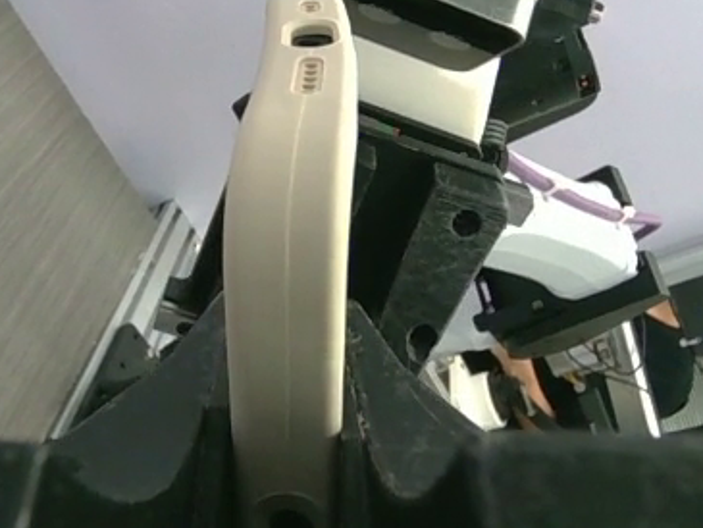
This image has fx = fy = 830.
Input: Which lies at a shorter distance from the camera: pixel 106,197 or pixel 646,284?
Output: pixel 646,284
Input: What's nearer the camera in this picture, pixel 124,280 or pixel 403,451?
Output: pixel 403,451
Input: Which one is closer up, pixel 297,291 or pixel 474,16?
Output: pixel 297,291
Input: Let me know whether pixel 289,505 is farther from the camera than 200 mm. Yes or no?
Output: no
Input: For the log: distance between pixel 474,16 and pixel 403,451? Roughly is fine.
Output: 133 mm
